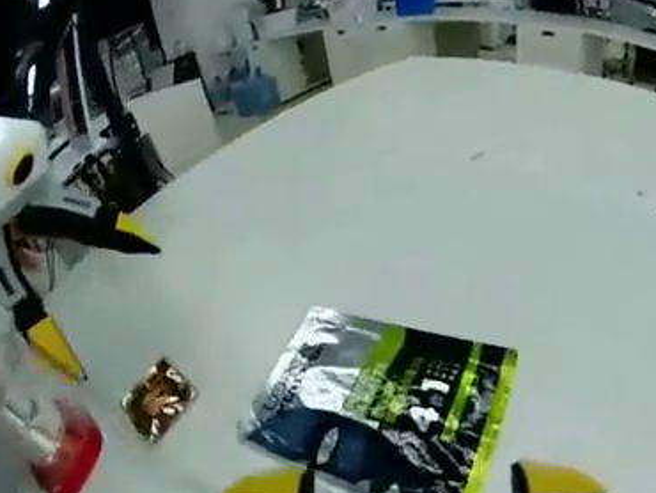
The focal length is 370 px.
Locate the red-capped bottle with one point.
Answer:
(66, 454)

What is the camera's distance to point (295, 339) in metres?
0.27

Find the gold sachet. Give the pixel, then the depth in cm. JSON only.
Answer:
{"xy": [158, 398], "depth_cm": 26.7}

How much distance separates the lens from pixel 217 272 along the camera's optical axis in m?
0.38

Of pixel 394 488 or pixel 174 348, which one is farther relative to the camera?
pixel 174 348

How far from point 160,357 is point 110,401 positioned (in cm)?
6.9

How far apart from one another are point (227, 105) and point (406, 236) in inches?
150.21

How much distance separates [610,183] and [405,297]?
0.906 ft

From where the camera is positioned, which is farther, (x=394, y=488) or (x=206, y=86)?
(x=206, y=86)

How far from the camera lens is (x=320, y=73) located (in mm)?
3510

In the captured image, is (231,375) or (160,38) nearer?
(231,375)

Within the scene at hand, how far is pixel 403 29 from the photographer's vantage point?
224.6 cm

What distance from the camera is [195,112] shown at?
1.91 m

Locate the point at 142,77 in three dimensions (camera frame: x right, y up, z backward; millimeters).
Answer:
(-2392, 2119, -3880)

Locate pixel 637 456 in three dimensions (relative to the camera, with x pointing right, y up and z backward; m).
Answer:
(0.167, -0.115, -0.128)

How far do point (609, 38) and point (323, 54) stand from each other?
2.58 metres

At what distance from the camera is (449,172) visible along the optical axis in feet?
1.32

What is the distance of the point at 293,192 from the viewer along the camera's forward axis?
458 millimetres

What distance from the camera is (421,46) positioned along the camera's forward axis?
7.896 feet
